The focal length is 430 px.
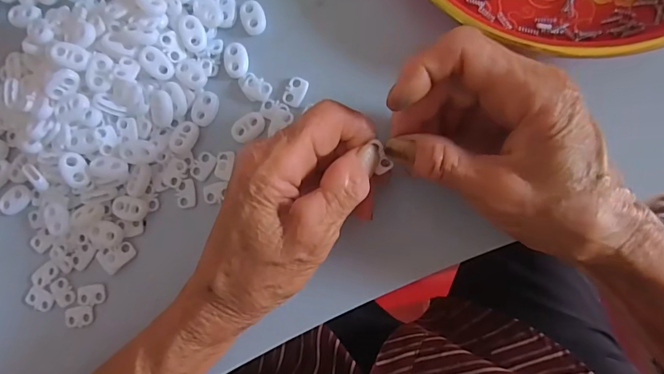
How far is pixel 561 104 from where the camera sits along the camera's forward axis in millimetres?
174

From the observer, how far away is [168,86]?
0.26 meters

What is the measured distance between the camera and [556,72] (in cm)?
17.6

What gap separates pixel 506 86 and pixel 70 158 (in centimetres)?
24.5

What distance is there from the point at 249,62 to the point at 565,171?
0.19 meters

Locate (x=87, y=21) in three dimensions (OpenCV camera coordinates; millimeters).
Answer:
(-148, -100, 258)

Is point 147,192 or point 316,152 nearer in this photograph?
point 316,152

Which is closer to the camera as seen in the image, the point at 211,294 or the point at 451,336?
the point at 211,294

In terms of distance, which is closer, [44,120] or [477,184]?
[477,184]

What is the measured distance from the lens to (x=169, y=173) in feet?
0.89

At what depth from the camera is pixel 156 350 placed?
0.680 feet

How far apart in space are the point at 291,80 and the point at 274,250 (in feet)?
0.40

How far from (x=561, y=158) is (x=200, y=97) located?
207 millimetres

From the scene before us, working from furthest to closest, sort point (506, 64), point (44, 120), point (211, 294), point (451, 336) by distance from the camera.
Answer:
point (451, 336), point (44, 120), point (211, 294), point (506, 64)

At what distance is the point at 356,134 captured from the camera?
211mm

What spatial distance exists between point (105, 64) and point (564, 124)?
250mm

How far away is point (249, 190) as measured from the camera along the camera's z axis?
0.19 metres

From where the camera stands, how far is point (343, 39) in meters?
0.26

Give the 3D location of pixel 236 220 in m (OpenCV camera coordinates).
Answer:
(-0.043, 0.015, 0.191)

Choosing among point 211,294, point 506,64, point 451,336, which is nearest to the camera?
point 506,64

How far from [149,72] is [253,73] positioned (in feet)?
0.21

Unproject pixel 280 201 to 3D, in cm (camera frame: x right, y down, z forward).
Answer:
(-2.4, 0.7, 19.7)

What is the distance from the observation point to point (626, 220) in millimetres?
179
